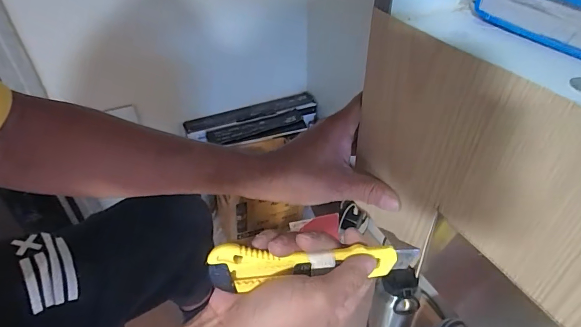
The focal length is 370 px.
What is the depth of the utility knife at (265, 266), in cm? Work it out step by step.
Edges: (207, 264), (413, 264)
Physical size across the line of sight ~ 15.5 cm
Size in pixels = 413 - 207 = 206 px
Depth = focal length * physical size / size in pixels = 370 * 15.5 / 206 = 27.8 cm
